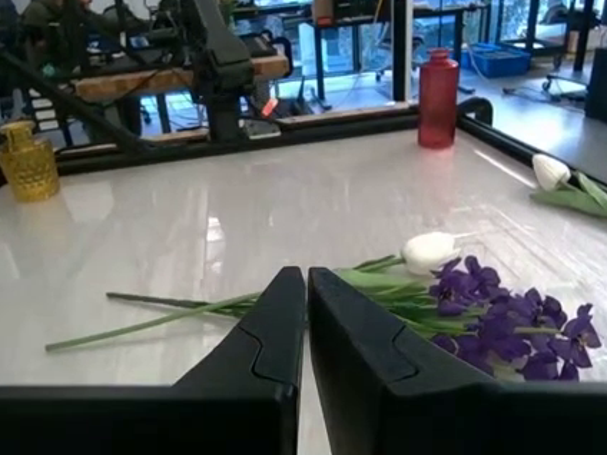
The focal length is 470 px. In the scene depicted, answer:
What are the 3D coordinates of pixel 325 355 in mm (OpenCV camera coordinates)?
(4, 24, 88)

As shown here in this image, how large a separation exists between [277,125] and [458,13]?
4083 mm

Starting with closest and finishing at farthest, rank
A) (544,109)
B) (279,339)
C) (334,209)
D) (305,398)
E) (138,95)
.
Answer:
(279,339), (305,398), (334,209), (138,95), (544,109)

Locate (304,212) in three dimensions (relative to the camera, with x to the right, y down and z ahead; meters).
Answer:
(0.000, -0.017, 0.524)

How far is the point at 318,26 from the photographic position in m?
3.769

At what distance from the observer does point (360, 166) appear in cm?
64.2

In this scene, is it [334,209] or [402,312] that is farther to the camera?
[334,209]

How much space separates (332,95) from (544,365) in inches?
156.71

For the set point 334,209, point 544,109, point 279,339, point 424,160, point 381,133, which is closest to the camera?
point 279,339

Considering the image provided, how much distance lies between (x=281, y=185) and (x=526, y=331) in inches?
14.99

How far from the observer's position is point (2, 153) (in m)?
0.584

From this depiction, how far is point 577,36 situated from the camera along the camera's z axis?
13.773ft

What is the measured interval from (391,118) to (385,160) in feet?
0.498

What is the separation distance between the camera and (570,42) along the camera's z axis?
4.528 metres

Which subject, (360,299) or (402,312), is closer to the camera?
(360,299)

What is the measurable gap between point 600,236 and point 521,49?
16.594 ft

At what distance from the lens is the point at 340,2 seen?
12.329 ft

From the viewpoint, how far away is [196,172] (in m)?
0.670

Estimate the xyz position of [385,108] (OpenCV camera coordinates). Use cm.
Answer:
(14.3, -21.0, 81.8)

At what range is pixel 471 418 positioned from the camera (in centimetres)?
4.2

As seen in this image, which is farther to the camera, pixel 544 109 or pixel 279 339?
pixel 544 109

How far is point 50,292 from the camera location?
1.339ft

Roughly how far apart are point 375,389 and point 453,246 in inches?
13.54
